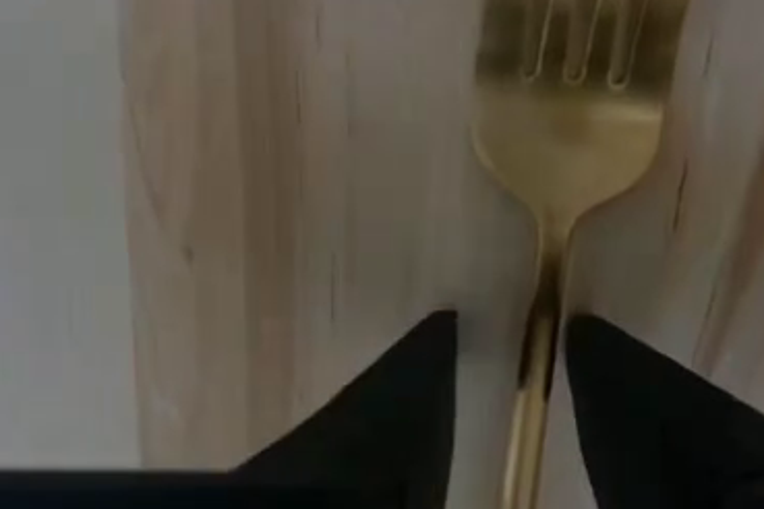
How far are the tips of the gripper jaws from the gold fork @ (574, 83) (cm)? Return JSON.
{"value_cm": 4.4}

